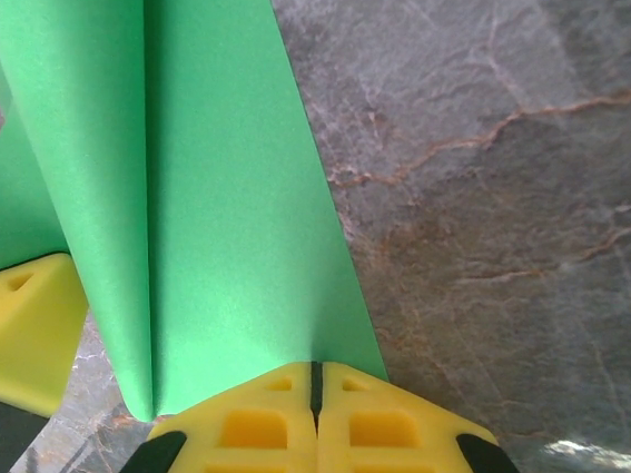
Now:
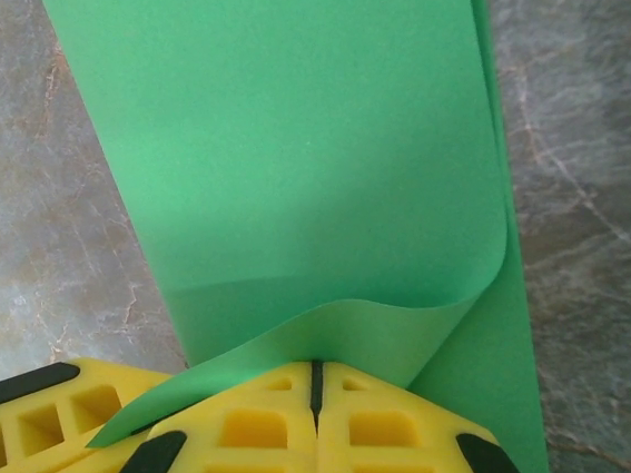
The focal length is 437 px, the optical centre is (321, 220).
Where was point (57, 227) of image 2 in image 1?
out of view
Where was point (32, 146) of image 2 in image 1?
out of view
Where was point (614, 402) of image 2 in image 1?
[371, 114]
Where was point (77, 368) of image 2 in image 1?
moved
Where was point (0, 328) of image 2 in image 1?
out of view
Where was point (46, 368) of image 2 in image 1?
moved
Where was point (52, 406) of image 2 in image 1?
out of view
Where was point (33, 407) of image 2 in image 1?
out of view
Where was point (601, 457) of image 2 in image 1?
[374, 181]
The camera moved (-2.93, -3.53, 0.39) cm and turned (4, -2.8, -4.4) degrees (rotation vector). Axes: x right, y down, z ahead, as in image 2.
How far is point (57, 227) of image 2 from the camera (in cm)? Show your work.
Match in image 1: out of view, so can't triangulate
Estimated depth ≈ 15.8 cm
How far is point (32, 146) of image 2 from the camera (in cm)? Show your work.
Match in image 1: out of view, so can't triangulate
Estimated depth ≈ 14.9 cm
